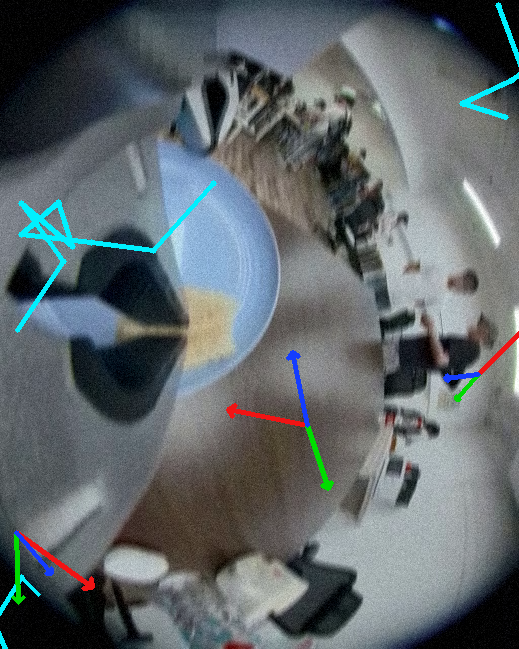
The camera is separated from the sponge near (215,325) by thirteen centimetres.
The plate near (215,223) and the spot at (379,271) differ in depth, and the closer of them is the plate near (215,223).
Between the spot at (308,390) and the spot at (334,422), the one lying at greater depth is the spot at (334,422).
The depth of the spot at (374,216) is one hundred eighty centimetres.
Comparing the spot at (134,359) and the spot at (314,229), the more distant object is the spot at (314,229).
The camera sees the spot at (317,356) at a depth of twenty-six centimetres.
